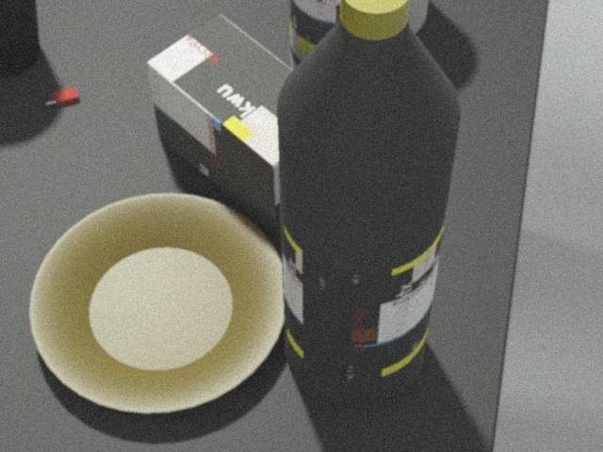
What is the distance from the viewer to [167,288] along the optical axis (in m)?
0.796

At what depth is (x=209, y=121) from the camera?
2.599ft

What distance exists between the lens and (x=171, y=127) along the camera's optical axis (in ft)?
2.777

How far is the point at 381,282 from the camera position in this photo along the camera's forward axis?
0.630 metres

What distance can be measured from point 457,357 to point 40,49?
39.8 centimetres

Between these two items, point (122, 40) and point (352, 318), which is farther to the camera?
point (122, 40)

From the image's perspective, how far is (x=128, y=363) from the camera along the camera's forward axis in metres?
0.764

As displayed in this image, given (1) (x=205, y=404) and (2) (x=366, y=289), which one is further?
(1) (x=205, y=404)

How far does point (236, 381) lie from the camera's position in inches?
29.20

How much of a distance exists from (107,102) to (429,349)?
0.305m

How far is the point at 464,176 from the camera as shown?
0.852 metres

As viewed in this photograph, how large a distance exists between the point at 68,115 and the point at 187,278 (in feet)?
0.565

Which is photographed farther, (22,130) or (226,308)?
(22,130)

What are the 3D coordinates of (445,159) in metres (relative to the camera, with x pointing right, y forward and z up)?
(0.068, 0.574, 0.031)

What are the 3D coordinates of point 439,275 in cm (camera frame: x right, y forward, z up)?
(9.1, 80.5, -3.3)

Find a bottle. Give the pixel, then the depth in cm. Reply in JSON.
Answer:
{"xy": [363, 204], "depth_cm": 57.4}

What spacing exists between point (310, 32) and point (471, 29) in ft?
0.539

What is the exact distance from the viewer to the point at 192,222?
0.816 metres

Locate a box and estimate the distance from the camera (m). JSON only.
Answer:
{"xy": [223, 112], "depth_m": 0.786}
